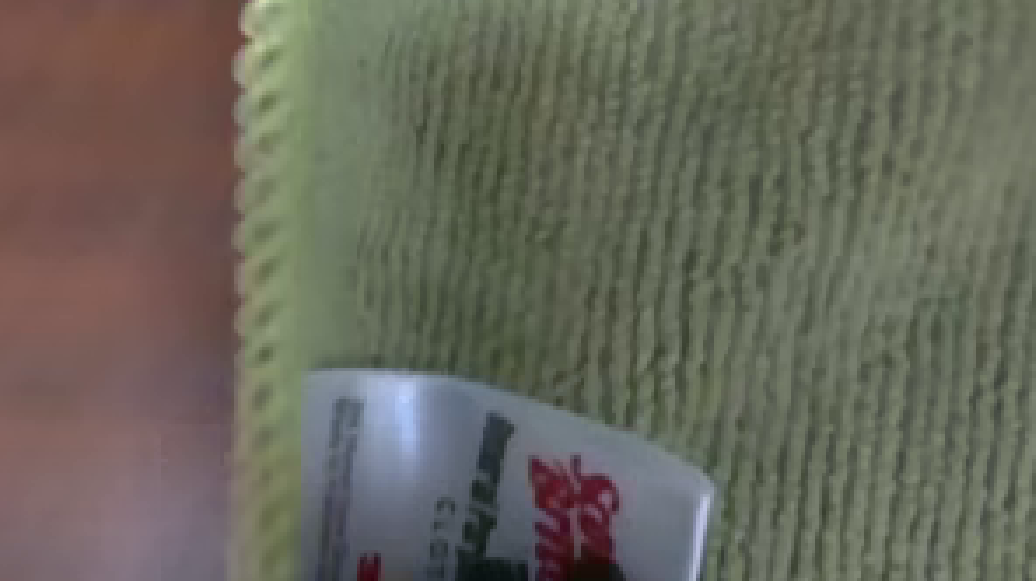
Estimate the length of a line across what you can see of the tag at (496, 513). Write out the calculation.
Actual span ≈ 3.2 cm
Opposite edges: (305, 504), (707, 523)
Apparent span = √((707 − 305)² + (523 − 504)²) = 402 px
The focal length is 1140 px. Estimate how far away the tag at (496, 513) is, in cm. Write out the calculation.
Distance from the camera = focal length × actual span ÷ apparent span = 1140 × 3.2 ÷ 402 = 9.1 cm
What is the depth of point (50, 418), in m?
0.10
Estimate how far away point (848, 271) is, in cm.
9.1
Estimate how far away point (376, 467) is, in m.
0.09
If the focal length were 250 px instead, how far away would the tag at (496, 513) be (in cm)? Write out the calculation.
Distance from the camera = focal length × actual span ÷ apparent span = 250 × 3.2 ÷ 402 = 2.0 cm
